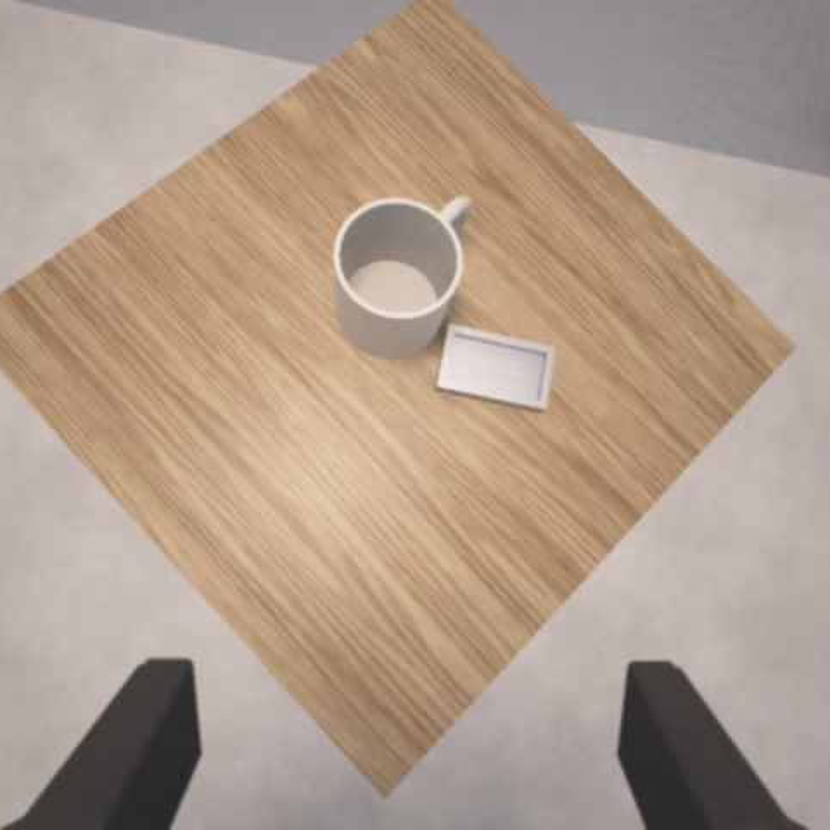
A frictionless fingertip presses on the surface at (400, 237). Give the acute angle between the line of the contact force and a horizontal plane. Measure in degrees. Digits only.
0

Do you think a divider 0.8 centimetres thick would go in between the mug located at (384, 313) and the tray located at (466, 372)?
No

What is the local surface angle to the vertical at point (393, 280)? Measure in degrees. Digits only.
90

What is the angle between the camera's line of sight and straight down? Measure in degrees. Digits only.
13

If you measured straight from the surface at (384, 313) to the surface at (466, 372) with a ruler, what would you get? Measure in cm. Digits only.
9.8

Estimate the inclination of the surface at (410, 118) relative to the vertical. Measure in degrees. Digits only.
90

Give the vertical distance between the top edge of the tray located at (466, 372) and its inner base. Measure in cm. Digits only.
0.8

